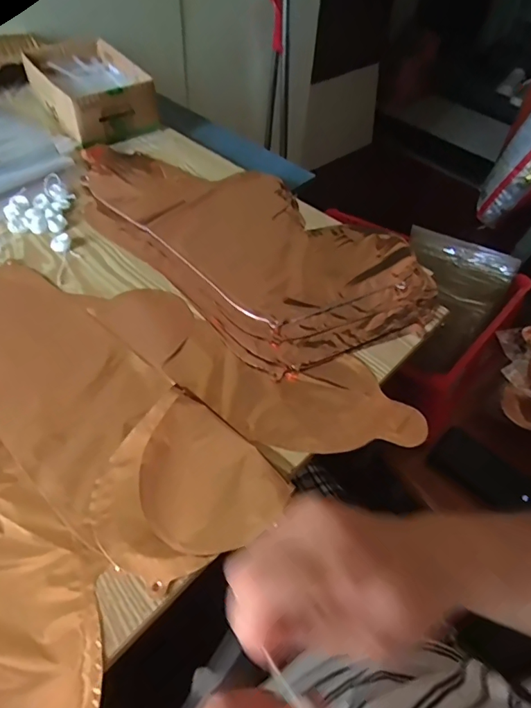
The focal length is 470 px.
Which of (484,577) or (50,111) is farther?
(50,111)

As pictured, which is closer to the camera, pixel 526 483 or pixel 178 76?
pixel 526 483

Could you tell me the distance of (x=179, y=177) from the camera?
25.54 inches

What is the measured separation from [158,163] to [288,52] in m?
0.764

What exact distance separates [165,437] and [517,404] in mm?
642

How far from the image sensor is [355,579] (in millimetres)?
193

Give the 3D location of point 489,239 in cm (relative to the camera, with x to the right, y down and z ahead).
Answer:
(95.7, -48.9, 201.6)

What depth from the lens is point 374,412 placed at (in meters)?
0.412

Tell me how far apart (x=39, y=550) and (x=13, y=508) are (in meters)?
0.040

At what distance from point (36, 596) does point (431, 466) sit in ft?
1.940

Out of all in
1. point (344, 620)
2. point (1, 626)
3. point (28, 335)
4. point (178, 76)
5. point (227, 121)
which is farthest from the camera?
point (227, 121)

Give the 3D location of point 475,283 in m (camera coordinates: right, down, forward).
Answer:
(0.369, -0.124, 0.826)

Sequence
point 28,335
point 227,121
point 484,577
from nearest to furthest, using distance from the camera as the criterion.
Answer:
point 484,577
point 28,335
point 227,121

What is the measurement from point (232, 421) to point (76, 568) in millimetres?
153

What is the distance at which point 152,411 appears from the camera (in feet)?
1.268

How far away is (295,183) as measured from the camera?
2.198ft

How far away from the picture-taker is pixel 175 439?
36.6 centimetres

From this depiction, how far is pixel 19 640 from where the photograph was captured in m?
0.292

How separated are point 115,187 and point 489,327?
0.623m

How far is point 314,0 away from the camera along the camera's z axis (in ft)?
3.919

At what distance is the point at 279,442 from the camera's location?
1.270 ft

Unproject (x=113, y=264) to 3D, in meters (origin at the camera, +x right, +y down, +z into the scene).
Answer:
(-0.168, -0.098, 0.521)

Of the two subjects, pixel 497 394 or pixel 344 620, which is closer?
pixel 344 620
